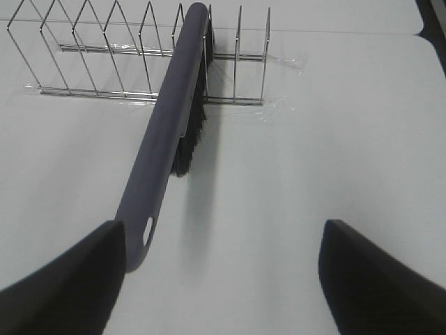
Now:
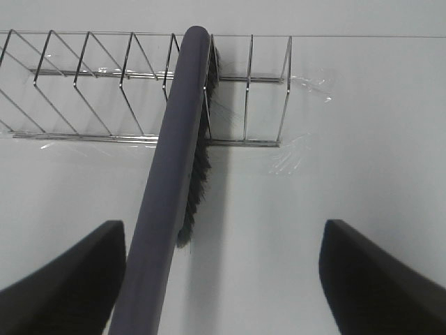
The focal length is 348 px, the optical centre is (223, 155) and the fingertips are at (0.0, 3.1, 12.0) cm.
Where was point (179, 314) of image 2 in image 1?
[177, 226]
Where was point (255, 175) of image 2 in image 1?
[243, 125]
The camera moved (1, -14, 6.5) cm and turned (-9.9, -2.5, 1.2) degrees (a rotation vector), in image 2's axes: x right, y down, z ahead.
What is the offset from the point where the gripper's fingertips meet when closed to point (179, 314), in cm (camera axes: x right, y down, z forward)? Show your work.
Same point in image 1: (177, 226)
Lens distortion: small
With the camera's turn undone = (177, 226) rotated by (9.9, 2.5, -1.2) degrees = (194, 165)
Disparity in y = 165 - 314 = -149 px
Pixels from centre = 165 - 155 = 10 px
Depth = (focal length * move down - pixels from centre * move ahead) / disparity = (348 * (-14) - 10 * 6.5) / (-149) = (-4872 - 65) / (-149) = -4937 / (-149) = 33.1 cm
Right of the camera: about -4.1 cm
Down from the camera: about 15.0 cm
Offset = (right, down, depth) - fingertips = (-4.1, 15.0, 33.1) - (0.0, 3.1, 12.0) = (-4.1, 11.9, 21.1) cm
Would closing now pinch that exact spot? no
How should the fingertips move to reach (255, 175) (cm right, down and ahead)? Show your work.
Same point in image 1: (243, 125)
Lens distortion: small
With the camera's turn undone = (243, 125) rotated by (9.9, 2.5, -1.2) degrees = (258, 62)
Disparity in y = 62 - 175 = -113 px
Pixels from centre = 62 - 155 = -93 px
Depth = (focal length * move down - pixels from centre * move ahead) / disparity = (348 * (-14) - (-93) * 6.5) / (-113) = (-4872 - (-604.5)) / (-113) = -4267.5 / (-113) = 37.8 cm
Right of the camera = (x - centre x) * depth / focal length = (255 - 223) * 37.8 / 348 = 3.5 cm
Down from the camera = (y - centre y) * depth / focal length = (175 - 155) * 37.8 / 348 = 2.2 cm
Offset = (right, down, depth) - fingertips = (3.5, 2.2, 37.8) - (0.0, 3.1, 12.0) = (3.5, -0.9, 25.8) cm
Would closing now pinch that exact spot? no
